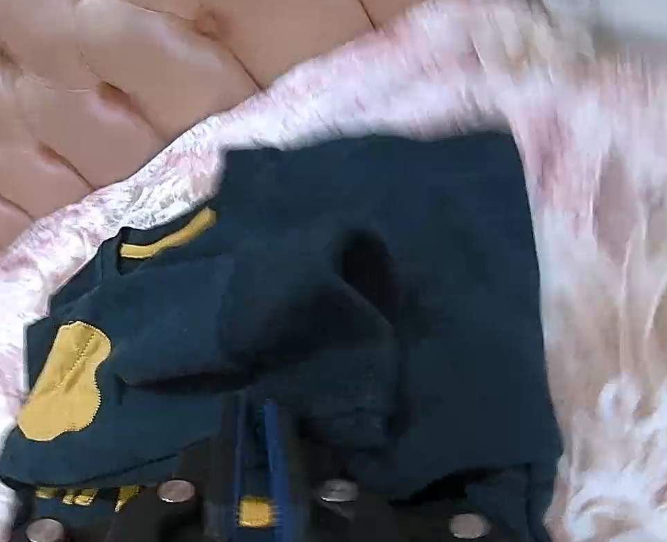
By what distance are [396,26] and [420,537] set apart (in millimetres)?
355

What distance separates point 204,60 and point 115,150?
15.7 cm

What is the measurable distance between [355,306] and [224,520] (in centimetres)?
7.2

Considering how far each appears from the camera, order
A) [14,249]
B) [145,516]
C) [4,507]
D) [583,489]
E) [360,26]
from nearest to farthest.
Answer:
1. [145,516]
2. [583,489]
3. [4,507]
4. [360,26]
5. [14,249]

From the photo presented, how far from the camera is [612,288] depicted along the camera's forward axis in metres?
0.120

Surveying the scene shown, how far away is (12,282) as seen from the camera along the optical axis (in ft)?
1.407

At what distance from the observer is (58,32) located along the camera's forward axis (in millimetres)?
310

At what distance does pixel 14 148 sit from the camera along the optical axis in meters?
0.402

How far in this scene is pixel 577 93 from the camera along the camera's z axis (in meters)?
0.171

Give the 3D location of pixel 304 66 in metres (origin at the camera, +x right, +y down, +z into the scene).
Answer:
(-0.020, -0.191, 0.367)

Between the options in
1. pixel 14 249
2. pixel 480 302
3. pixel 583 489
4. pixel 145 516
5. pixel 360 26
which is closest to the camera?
pixel 145 516

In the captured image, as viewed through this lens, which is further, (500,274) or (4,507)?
(4,507)

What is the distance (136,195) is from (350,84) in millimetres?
231

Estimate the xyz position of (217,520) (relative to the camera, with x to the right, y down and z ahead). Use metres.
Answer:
(-0.019, 0.044, 0.064)

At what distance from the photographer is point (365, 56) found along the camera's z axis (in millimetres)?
298

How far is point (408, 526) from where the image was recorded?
0.220 feet

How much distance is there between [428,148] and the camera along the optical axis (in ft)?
0.563

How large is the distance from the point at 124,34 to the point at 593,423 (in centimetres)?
44.6

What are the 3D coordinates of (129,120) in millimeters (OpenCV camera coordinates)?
(-216, -169, 407)

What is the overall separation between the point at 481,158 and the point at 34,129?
0.478m

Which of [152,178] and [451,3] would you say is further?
[152,178]

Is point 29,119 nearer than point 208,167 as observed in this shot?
No

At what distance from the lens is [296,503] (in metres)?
0.070
